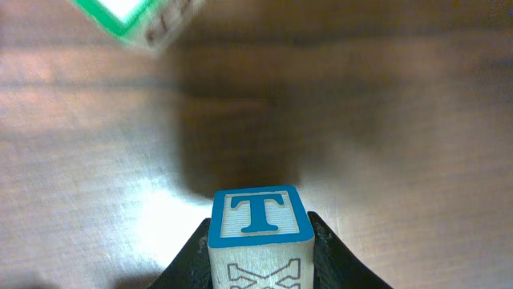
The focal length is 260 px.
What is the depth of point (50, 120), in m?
0.099
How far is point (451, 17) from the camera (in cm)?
10.2
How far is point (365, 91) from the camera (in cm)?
10.6
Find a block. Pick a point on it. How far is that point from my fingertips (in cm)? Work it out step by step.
Where the fingertips would meet: at (253, 239), depth ≈ 9.5 cm
Block: at (260, 232), depth ≈ 7.1 cm
Forward = object depth - fingertip depth = 7.1 - 9.5 = -2.4 cm
Right of the fingertips ≈ 0.2 cm
Down from the fingertips ≈ -1.0 cm
Straight-line distance = sqrt(forward^2 + right^2 + down^2) = sqrt((-2.4)^2 + 0.2^2 + (-1.0)^2) = 2.6 cm
